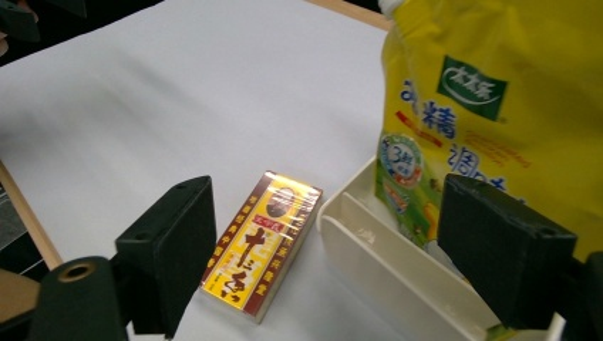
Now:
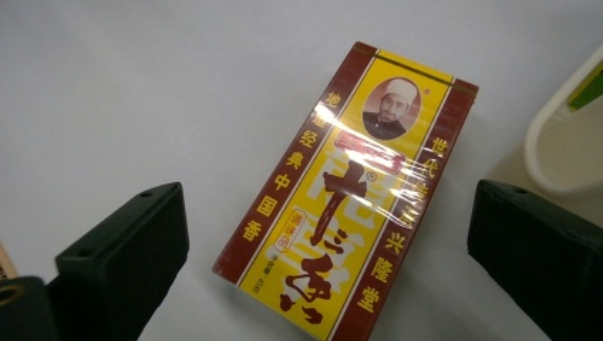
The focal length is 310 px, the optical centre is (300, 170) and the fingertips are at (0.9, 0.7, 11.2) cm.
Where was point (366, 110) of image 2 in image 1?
[268, 203]
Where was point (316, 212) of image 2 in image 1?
[240, 252]
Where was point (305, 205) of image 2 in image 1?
[235, 249]
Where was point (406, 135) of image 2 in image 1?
[286, 214]
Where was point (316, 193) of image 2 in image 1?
[241, 244]
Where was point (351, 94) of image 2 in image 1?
[262, 196]
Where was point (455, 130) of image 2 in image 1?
[310, 209]
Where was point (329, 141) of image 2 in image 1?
[249, 219]
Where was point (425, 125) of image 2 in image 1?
[296, 208]
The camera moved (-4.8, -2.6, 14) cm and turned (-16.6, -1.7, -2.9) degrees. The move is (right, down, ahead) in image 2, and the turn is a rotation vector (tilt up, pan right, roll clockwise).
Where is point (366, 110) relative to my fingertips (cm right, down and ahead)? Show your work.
Same point in image 1: (268, 203)
Lens distortion: small
Corrected for the turn = (268, 203) rotated by (16.6, 1.7, 2.9) degrees = (278, 111)
Shift in x = 278 − 366 = -88 px
Pixels from centre = 278 − 300 = -22 px
Depth = (focal length × move right − pixels from centre × move ahead) / shift = (310 × (-4.8) − (-22) × 14) / (-88) = (-1488 − (-308)) / (-88) = -1180 / (-88) = 13.4 cm
Right of the camera = (x − centre x) × depth / focal length = (366 − 300) × 13.4 / 310 = 2.9 cm
Down from the camera = (y − centre y) × depth / focal length = (110 − 170) × 13.4 / 310 = -2.6 cm
From the fingertips = (right, down, depth) − fingertips = (2.9, -2.6, 13.4) − (0.9, 0.7, 11.2) = (2.0, -3.3, 2.2) cm
Between the fingers? no
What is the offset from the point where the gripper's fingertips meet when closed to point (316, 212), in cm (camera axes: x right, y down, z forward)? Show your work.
Same point in image 1: (240, 252)
Lens distortion: small
Corrected for the turn = (240, 252) rotated by (16.6, 1.7, 2.9) degrees = (250, 157)
Shift in x = 250 − 316 = -66 px
Pixels from centre = 250 − 300 = -50 px
Depth = (focal length × move right − pixels from centre × move ahead) / shift = (310 × (-4.8) − (-50) × 14) / (-66) = (-1488 − (-700)) / (-66) = -788 / (-66) = 11.9 cm
Right of the camera = (x − centre x) × depth / focal length = (316 − 300) × 11.9 / 310 = 0.6 cm
Down from the camera = (y − centre y) × depth / focal length = (212 − 170) × 11.9 / 310 = 1.6 cm
From the fingertips = (right, down, depth) − fingertips = (0.6, 1.6, 11.9) − (0.9, 0.7, 11.2) = (-0.3, 0.9, 0.7) cm
Between the fingers? maybe
